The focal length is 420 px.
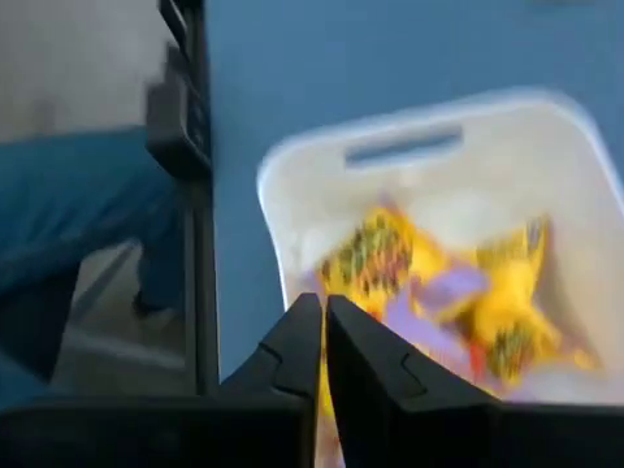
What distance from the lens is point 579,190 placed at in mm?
181

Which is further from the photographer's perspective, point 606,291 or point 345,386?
point 606,291

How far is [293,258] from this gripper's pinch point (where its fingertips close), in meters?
0.128

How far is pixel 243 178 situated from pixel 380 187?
0.093 meters

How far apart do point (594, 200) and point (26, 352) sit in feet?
2.283

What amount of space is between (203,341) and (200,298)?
0.025 metres

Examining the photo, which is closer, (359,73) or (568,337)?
(568,337)

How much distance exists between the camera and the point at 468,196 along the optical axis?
246mm

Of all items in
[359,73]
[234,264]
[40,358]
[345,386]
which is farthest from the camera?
[40,358]

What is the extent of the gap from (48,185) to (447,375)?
24.01 inches

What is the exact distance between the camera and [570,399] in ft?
0.674

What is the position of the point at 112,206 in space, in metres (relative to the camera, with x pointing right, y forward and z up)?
(-0.280, 0.573, 0.039)

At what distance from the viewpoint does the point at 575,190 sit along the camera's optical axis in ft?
0.602

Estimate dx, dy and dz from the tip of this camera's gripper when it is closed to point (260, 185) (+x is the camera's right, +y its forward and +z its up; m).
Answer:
(-0.027, 0.073, 0.040)

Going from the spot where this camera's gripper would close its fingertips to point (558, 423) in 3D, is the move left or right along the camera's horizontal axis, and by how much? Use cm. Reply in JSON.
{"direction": "right", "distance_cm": 1.7}

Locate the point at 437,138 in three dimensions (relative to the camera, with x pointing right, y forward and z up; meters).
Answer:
(0.061, 0.210, 0.047)

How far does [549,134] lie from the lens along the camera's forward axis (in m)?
0.187

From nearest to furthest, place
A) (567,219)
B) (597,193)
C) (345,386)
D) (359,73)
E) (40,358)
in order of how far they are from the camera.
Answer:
(345,386) → (597,193) → (567,219) → (359,73) → (40,358)

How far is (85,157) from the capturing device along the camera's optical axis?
1.820 ft

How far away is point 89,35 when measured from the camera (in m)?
1.475

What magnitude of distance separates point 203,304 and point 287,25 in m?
0.213

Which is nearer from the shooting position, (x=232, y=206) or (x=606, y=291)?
(x=606, y=291)

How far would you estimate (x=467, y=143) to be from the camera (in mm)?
205

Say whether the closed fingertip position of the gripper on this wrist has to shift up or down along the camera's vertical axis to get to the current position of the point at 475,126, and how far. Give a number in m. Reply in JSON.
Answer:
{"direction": "up", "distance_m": 0.067}

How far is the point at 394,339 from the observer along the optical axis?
80mm

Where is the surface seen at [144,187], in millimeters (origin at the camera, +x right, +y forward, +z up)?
(-235, 578, 65)

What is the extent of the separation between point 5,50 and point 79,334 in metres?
1.209
